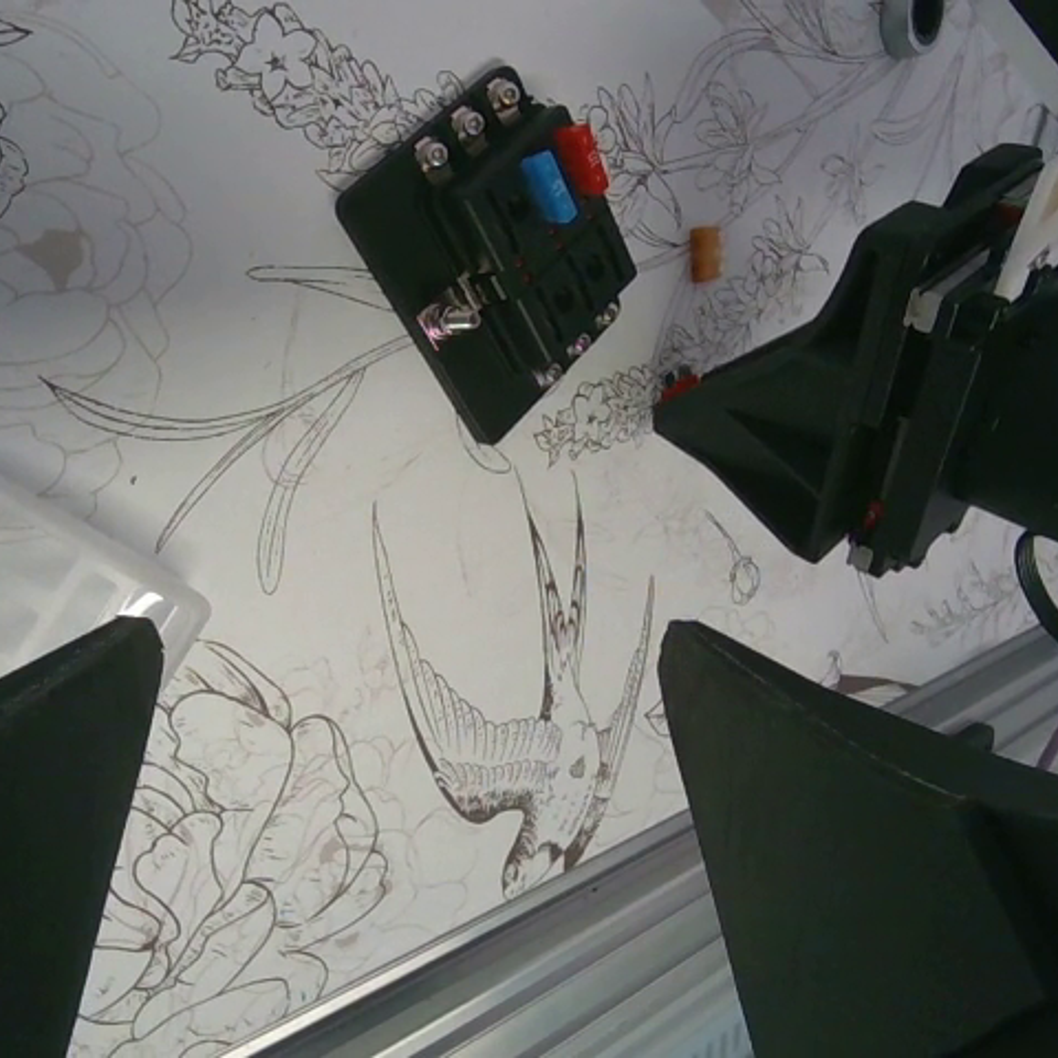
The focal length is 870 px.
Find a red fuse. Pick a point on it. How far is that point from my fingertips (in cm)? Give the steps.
Where the fingertips would meet: at (381, 635), depth ≈ 15.0 cm
Red fuse: at (576, 142), depth ≈ 22.9 cm
Ahead = object depth − fingertip depth = 22.9 − 15.0 = 7.9 cm
Right of the fingertips ≈ 4.9 cm
Down from the fingertips ≈ -12.2 cm
Total distance = √(ahead² + right² + down²) = √(7.9² + 4.9² + (-12.2)²) = 15.3 cm
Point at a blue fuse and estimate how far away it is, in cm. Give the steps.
Location: (545, 181)
Opposite edges: (533, 154), (563, 223)
Apparent size = √((563 − 533)² + (223 − 154)²) = 75 px
Physical size ≈ 1.9 cm
Distance from the camera = focal length × physical size / apparent size = 870 × 1.9 / 75 = 22.0 cm
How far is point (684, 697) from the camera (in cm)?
13.8
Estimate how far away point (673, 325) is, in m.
0.31
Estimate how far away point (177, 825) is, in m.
0.23
